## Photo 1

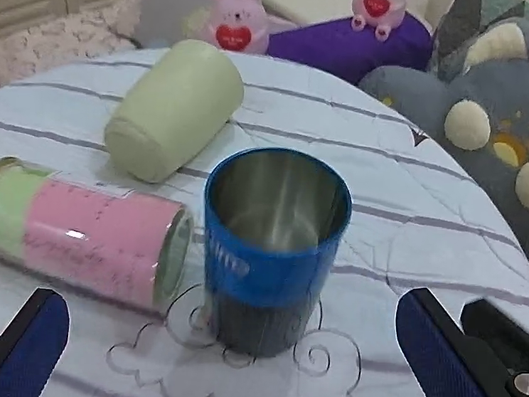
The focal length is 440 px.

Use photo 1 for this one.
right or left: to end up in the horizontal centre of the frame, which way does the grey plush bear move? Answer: left
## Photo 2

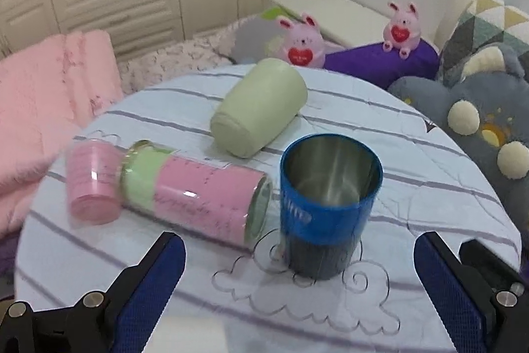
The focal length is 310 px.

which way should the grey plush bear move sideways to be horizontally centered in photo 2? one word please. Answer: left
